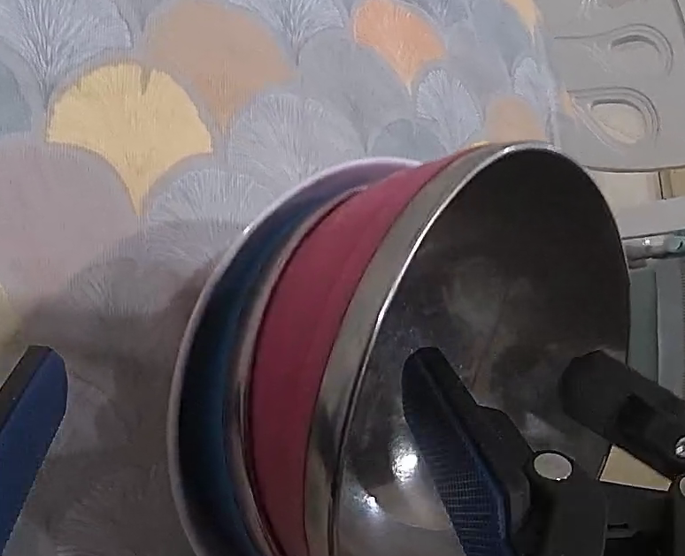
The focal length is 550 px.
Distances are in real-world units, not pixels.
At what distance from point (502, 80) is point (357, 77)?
4.71 inches

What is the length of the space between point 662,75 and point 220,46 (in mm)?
389

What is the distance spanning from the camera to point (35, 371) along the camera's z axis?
0.096 m

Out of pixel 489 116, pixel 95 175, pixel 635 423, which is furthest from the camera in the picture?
pixel 489 116

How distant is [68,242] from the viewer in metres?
0.147

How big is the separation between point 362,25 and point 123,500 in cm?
21.9

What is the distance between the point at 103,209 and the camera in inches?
6.09

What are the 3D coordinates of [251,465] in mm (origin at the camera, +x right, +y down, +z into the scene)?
(-16, 35, 97)

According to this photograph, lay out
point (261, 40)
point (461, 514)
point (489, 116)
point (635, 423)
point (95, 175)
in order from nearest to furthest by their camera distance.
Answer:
1. point (461, 514)
2. point (635, 423)
3. point (95, 175)
4. point (261, 40)
5. point (489, 116)

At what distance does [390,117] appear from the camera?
23.7 cm

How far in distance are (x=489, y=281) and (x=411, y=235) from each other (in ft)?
0.239

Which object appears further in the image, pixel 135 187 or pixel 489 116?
pixel 489 116

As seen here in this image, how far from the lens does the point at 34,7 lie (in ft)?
0.459

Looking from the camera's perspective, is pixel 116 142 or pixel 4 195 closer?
pixel 4 195

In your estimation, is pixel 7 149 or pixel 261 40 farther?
pixel 261 40

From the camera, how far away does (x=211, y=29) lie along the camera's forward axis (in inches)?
7.16

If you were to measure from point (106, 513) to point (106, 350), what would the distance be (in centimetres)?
5.4

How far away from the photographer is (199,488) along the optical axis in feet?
0.340

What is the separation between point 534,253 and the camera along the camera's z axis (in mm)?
148

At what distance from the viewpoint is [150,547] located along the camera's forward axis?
0.520 ft

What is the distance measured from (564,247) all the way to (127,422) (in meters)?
0.140

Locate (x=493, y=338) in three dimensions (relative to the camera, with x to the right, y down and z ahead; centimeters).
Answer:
(4.6, 1.9, 16.2)

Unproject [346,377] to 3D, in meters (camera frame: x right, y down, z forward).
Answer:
(0.001, 0.015, 0.082)
